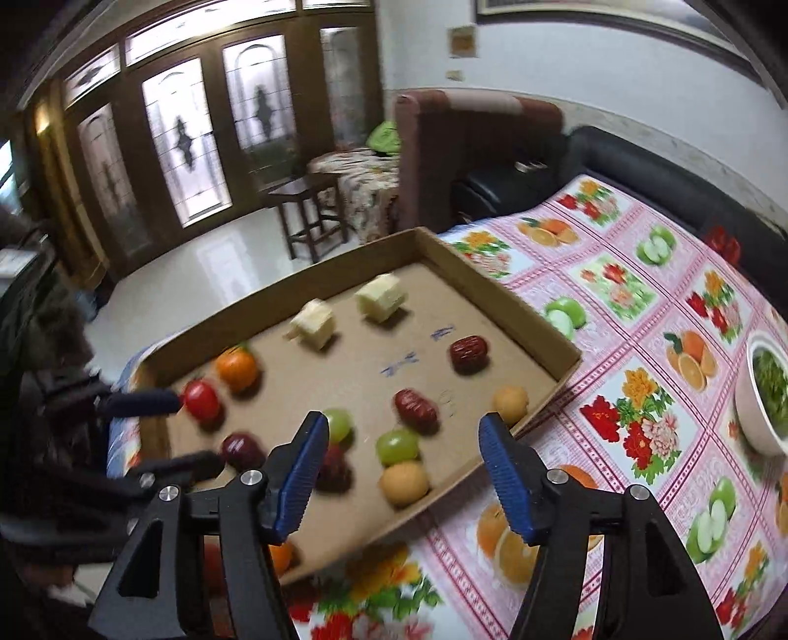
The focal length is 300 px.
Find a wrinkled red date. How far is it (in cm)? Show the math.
Location: (469, 352)
Edge pixels: (451, 361), (488, 348)
Size in pixels = √((488 - 451)² + (361 - 348)²) = 39 px
True size ≈ 2.9 cm
Depth = focal length · true size / size in pixels = 300 · 2.9 / 39 = 22.3 cm
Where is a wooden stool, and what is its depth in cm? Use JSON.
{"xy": [302, 189], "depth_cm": 147.8}
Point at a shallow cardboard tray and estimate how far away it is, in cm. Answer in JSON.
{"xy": [370, 361], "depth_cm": 23.0}
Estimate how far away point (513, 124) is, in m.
1.112
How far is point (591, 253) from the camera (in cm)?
32.3
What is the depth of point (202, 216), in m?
2.307
